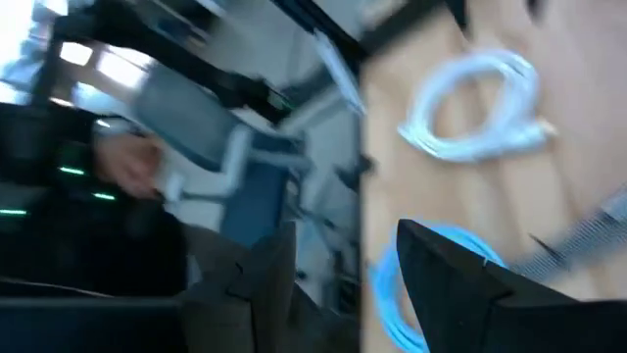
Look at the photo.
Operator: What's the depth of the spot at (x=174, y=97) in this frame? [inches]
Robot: I'd say 49.9 inches.
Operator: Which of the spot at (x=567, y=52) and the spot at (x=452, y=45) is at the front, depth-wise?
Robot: I'd say the spot at (x=567, y=52).
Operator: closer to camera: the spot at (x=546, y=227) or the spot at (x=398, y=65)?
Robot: Going with the spot at (x=546, y=227).
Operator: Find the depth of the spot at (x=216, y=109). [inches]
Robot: Estimated at 51.5 inches.
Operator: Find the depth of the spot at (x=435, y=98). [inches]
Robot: 16.7 inches or so.
